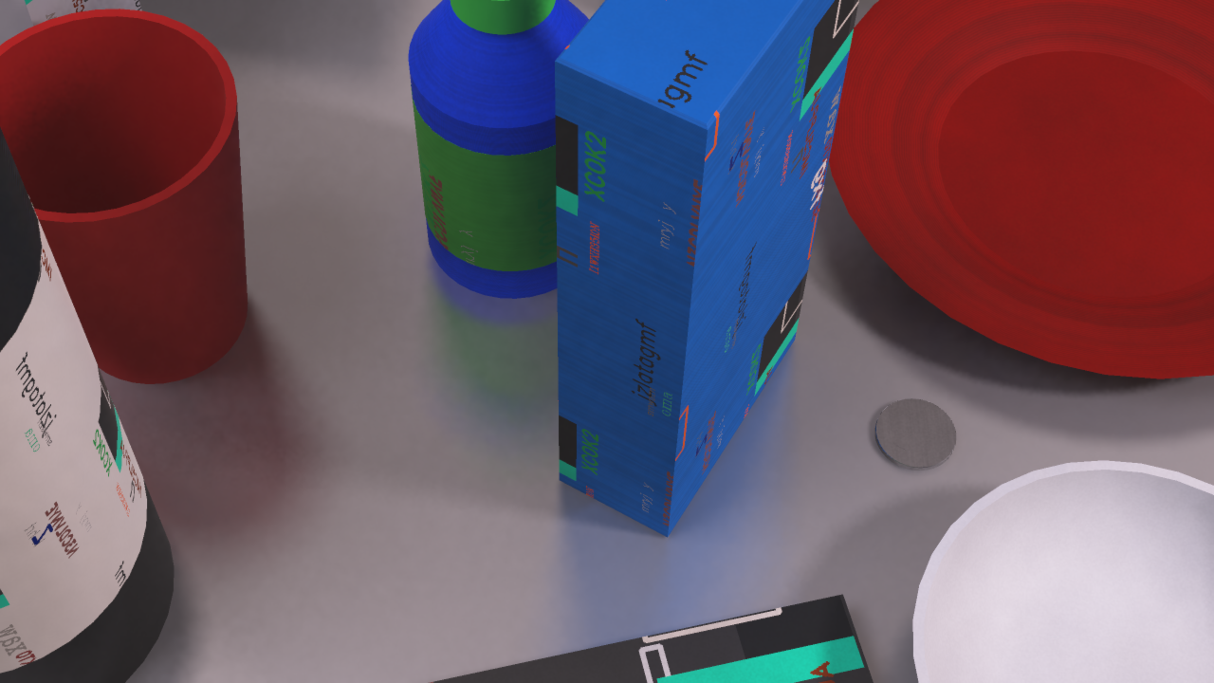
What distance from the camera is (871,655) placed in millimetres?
501

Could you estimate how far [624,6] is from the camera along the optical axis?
0.387 metres

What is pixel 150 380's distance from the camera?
546mm

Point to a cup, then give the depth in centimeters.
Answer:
(121, 145), 53.9 centimeters

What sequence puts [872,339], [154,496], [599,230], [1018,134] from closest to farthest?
[599,230] → [154,496] → [872,339] → [1018,134]

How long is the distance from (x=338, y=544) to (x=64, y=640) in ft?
0.296

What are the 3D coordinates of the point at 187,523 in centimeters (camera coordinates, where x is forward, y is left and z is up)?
(52.1, 12.5, -5.4)

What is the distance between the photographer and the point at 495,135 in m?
0.502

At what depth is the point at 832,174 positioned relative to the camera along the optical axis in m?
0.576

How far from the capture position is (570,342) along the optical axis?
46.5cm

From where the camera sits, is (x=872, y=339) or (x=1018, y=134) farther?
(x=1018, y=134)

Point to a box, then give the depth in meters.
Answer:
(684, 229), 0.399 meters

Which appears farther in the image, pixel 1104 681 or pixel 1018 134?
pixel 1018 134

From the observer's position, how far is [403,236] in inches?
22.92

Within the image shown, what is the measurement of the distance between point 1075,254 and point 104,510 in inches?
12.60

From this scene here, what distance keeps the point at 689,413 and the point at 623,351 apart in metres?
0.030

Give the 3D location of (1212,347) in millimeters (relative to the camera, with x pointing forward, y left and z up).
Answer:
(543, -188, -2)

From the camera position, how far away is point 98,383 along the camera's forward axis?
43.0 cm

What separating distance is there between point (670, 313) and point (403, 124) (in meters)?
0.212
